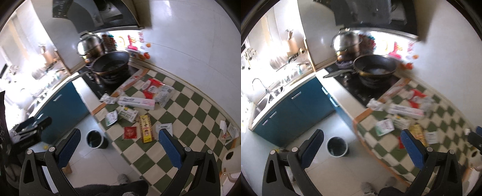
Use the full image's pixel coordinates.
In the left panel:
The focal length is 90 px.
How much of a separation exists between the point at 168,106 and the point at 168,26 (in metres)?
0.35

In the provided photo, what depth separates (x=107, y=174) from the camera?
3.057 ft

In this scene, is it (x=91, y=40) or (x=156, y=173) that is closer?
(x=156, y=173)

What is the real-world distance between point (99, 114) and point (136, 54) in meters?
0.47

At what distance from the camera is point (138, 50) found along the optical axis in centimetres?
54.8

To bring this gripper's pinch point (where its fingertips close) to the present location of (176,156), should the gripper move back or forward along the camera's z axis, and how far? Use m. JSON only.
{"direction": "back", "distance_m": 0.064}

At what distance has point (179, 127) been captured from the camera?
30.3 cm

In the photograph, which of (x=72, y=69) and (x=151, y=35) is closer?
(x=151, y=35)

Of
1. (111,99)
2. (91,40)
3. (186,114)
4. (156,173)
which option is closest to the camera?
(156,173)

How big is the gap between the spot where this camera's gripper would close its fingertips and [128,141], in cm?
24.8

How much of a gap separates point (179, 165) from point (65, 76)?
1.32 meters

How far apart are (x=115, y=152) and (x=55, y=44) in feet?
4.93

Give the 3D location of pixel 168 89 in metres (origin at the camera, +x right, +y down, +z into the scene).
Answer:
(0.206, -0.054, 0.373)

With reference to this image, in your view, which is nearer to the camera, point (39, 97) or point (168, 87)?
point (168, 87)

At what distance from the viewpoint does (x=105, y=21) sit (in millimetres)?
438

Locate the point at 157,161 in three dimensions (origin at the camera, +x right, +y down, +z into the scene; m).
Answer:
(0.128, 0.209, 0.264)

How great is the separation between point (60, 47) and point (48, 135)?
54.08 inches

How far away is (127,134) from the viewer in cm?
36.2

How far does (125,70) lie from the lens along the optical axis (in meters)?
0.56

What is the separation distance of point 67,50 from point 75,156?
149.3 cm

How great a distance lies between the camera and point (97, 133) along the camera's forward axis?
3.603ft

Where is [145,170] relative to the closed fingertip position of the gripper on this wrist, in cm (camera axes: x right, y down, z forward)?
(8.6, 20.1, 13.0)

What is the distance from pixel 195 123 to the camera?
0.28 metres

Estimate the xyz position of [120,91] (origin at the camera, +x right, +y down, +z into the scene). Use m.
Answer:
(0.000, -0.053, 0.509)

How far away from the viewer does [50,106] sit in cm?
102.9

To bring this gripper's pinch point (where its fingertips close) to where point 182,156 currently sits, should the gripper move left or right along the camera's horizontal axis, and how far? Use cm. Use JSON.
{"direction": "right", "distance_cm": 5.2}

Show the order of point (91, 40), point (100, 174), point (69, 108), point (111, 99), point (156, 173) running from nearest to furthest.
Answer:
point (156, 173), point (111, 99), point (91, 40), point (100, 174), point (69, 108)
